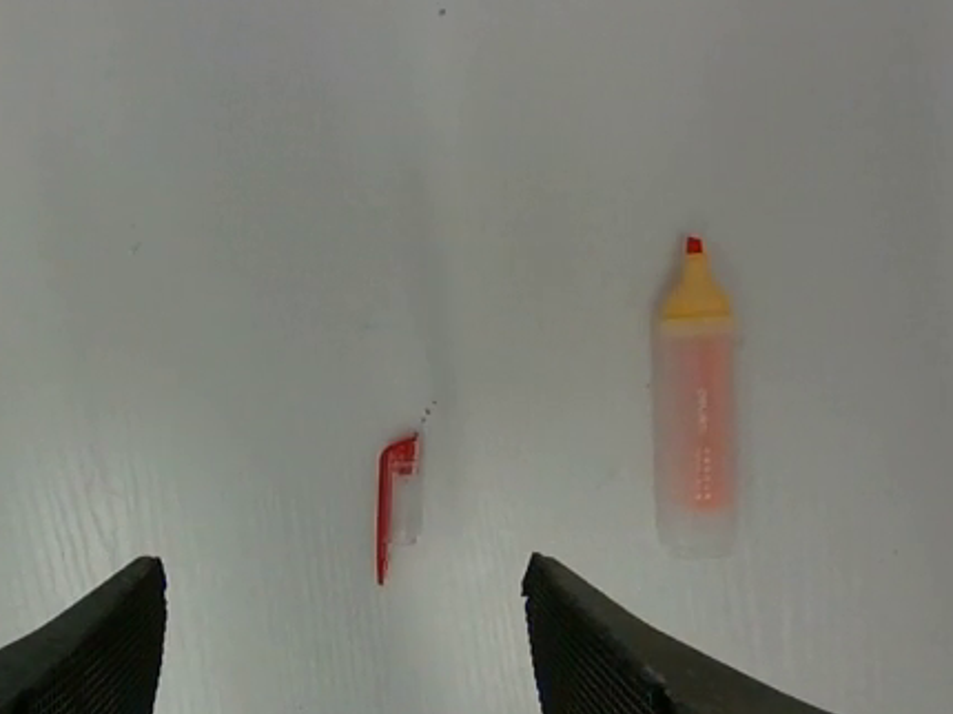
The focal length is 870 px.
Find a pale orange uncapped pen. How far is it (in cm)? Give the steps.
Position in the image: (692, 404)
Edges: (694, 236), (694, 553)
Size in the image = 553 - 236 = 317 px
Real size: about 10.5 cm
Distance = focal length * real size / size in the image = 870 * 10.5 / 317 = 28.8 cm
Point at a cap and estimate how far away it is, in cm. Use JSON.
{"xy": [395, 504], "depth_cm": 29.2}
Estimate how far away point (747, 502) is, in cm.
29.0
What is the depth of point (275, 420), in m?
0.291
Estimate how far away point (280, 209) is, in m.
0.283
